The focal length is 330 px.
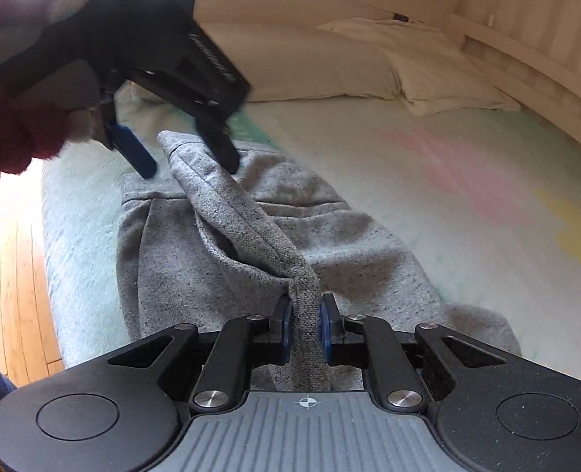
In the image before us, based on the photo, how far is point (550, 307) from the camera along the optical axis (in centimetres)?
26.9

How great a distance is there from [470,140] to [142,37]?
24.85 inches

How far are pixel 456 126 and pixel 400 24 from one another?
46.4cm

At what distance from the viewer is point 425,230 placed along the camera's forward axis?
0.330 meters

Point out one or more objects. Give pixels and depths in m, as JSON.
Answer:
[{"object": "bed", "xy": [465, 180], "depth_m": 0.442}]

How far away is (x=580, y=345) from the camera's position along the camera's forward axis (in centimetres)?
23.0

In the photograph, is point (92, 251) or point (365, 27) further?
point (365, 27)

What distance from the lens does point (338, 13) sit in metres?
0.723

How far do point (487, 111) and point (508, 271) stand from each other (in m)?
0.721

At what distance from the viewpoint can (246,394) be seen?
62 mm

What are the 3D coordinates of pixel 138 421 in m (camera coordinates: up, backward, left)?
(-0.035, -0.050, 0.029)

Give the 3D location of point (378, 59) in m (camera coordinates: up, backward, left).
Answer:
(0.372, -0.601, -0.181)

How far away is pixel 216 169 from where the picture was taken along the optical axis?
0.180 metres

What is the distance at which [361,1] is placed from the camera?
72.7cm

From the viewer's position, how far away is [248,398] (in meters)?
0.061

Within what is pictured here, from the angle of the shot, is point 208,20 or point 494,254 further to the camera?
point 208,20

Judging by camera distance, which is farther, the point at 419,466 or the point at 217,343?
the point at 217,343

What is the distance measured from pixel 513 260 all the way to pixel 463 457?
0.369 m
